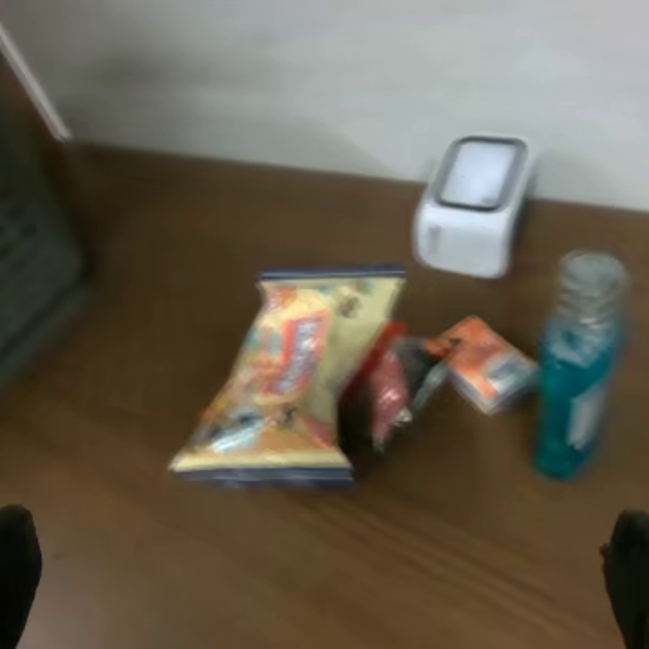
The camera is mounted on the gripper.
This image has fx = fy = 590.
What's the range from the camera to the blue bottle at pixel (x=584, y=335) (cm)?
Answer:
That's 33.0 cm.
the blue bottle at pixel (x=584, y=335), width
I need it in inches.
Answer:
Around 1.6 in across.
